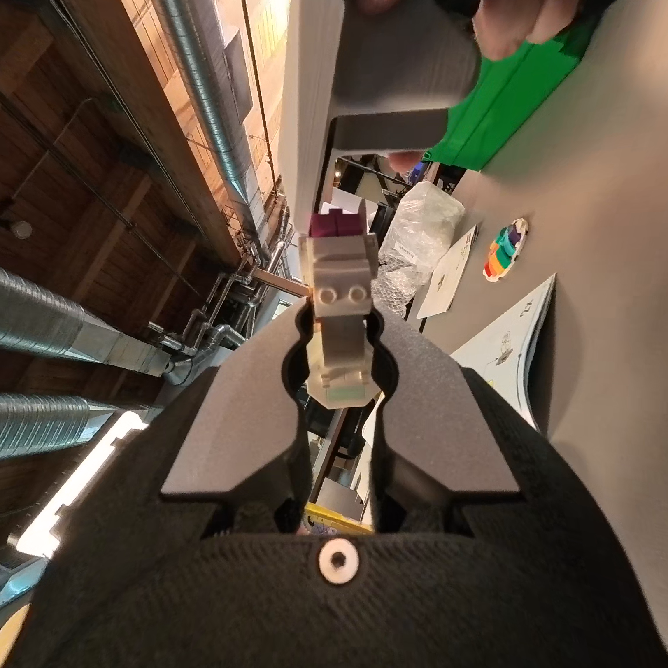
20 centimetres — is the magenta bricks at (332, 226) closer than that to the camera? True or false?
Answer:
True.
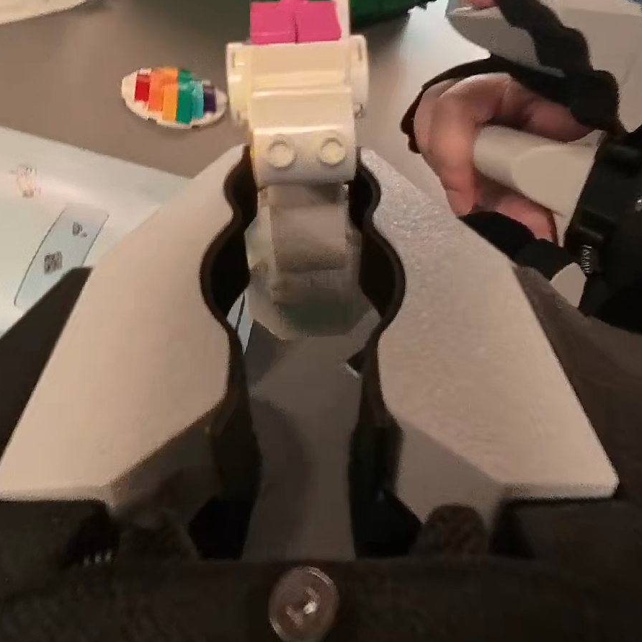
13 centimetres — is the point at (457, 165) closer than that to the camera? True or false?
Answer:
False.
